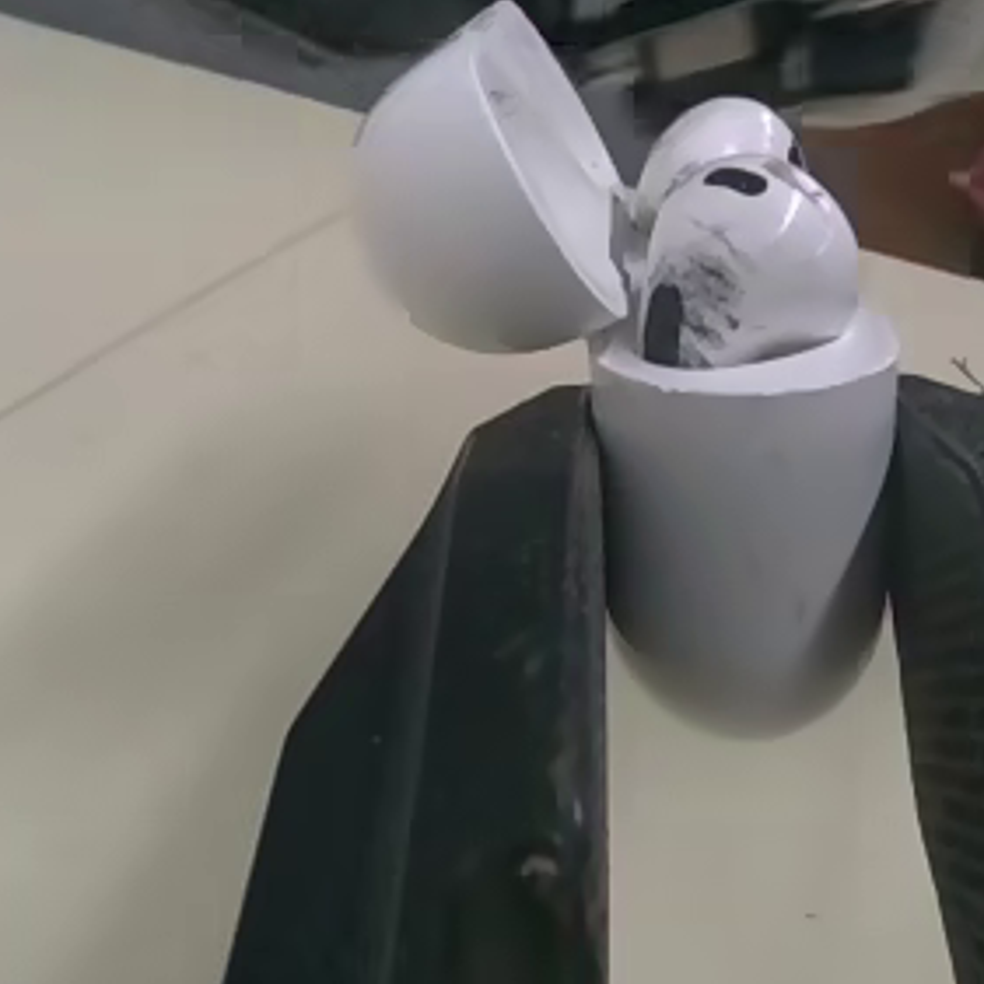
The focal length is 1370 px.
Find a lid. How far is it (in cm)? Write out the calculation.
Position in the image: (477, 180)
Edge pixels: (410, 75), (570, 342)
Apparent span = sqrt((570 - 410)^2 + (342 - 75)^2) = 311 px
Physical span ≈ 2.1 cm
Distance = focal length * physical span / apparent span = 1370 * 2.1 / 311 = 9.3 cm
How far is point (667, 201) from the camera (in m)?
0.090
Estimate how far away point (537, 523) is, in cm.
7.7
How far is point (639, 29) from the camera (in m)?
0.199
